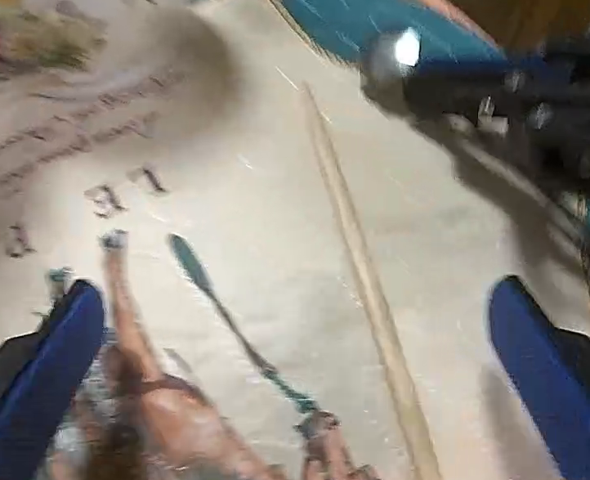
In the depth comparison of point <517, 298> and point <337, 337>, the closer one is point <517, 298>.
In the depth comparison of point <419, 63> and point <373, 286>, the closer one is point <373, 286>.
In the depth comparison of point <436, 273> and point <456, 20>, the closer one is point <436, 273>.
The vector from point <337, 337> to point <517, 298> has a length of 5.7cm.
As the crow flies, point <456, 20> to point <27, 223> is 21.6cm.
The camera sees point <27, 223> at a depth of 14.9cm.
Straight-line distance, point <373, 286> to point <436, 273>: 2.2cm.
